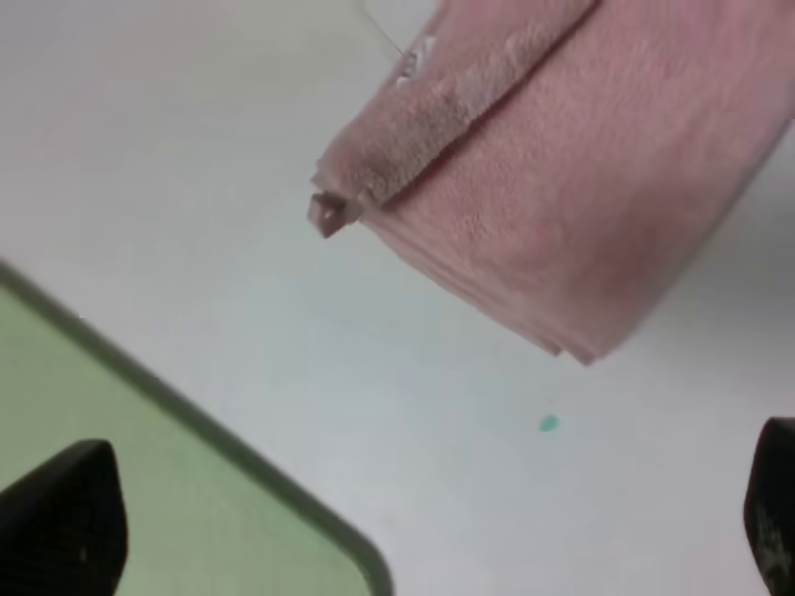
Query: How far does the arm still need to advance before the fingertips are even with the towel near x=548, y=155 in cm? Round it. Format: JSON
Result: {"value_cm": 21}
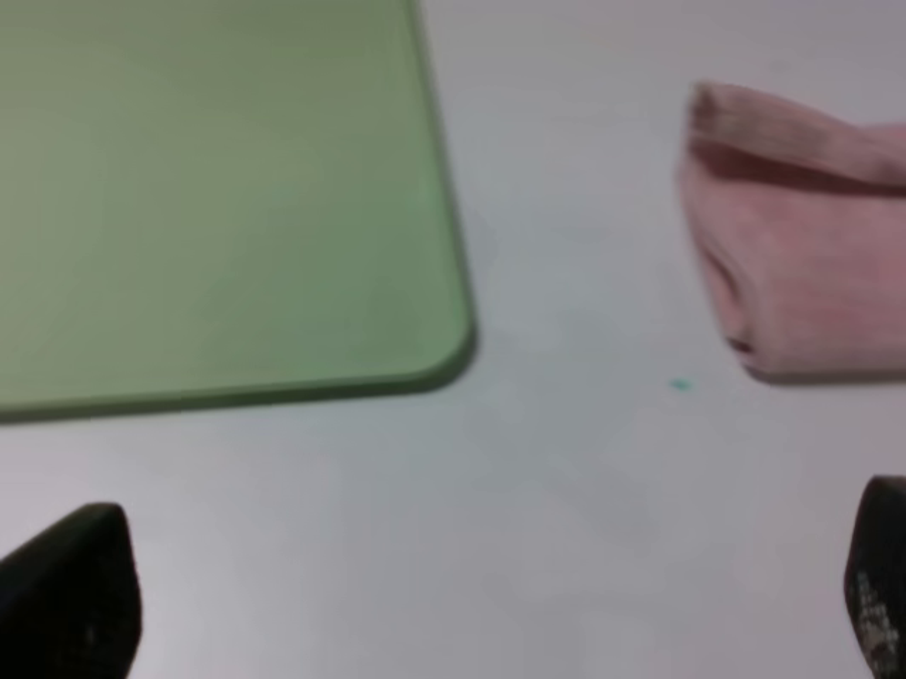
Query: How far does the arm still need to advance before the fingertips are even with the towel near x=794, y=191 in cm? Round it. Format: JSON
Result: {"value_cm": 34}
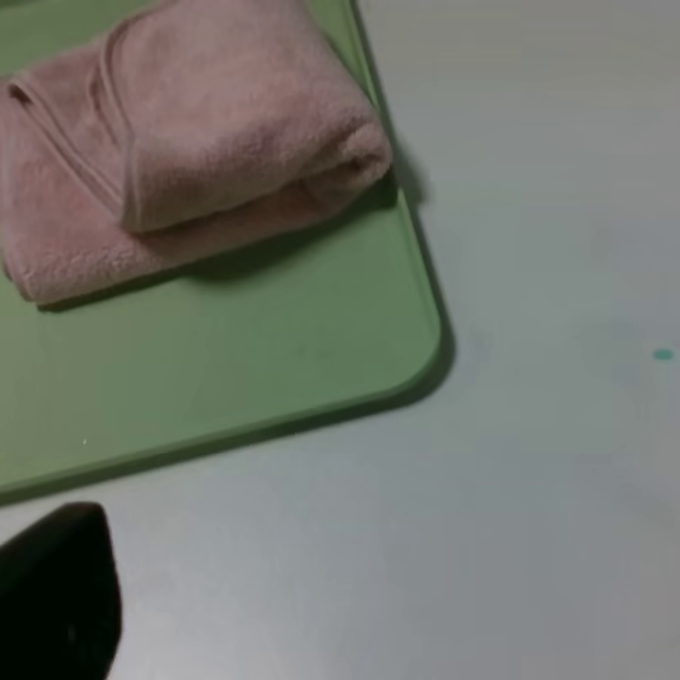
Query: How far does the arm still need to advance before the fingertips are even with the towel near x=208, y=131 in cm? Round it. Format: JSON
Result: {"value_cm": 31}
